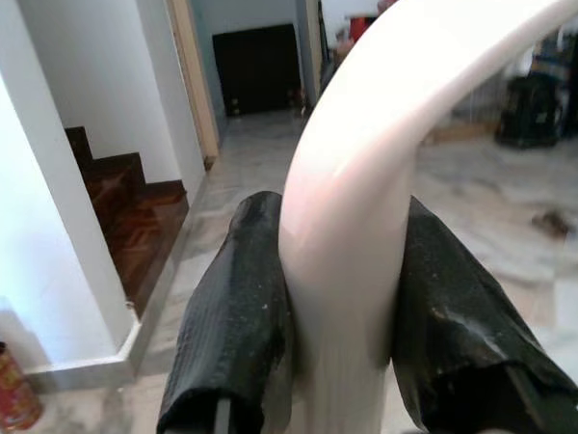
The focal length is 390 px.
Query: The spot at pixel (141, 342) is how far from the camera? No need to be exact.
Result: Close to 45 in.
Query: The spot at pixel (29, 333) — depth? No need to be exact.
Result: Depth: 39 in.
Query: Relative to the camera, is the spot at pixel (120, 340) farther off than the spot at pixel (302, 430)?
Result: yes
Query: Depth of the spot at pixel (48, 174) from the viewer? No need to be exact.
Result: Roughly 33 in from the viewpoint.
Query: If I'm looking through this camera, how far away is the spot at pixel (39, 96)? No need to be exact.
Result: Estimated at 33 in.
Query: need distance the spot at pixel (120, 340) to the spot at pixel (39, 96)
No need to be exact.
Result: 25 in
